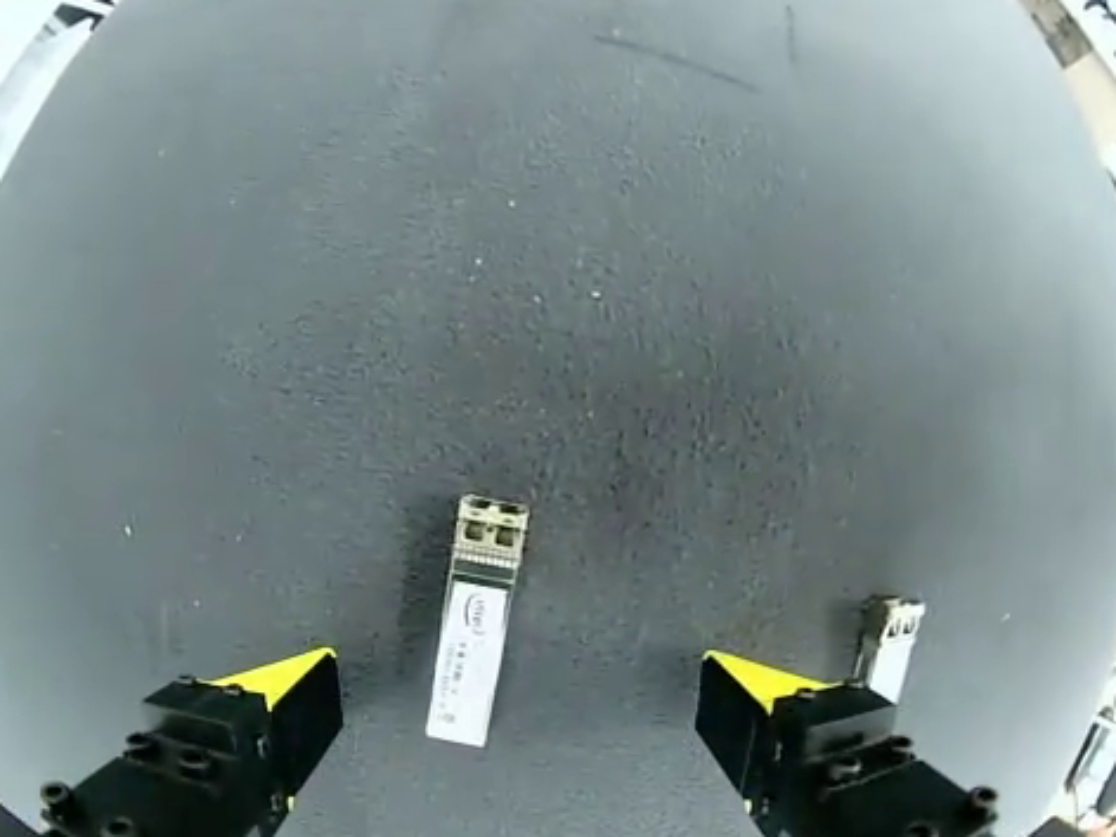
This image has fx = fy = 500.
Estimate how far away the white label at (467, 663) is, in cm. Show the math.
Real span ~ 1.3 cm
Opposite edges: (438, 659), (497, 668)
Span in pixels = sqrt((497 - 438)**2 + (668 - 659)**2) = 60 px
Depth = focal length * real span / span in pixels = 500 * 1.3 / 60 = 10.8 cm
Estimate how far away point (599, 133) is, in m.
0.108
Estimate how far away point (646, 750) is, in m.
0.109
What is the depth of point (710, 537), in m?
0.109
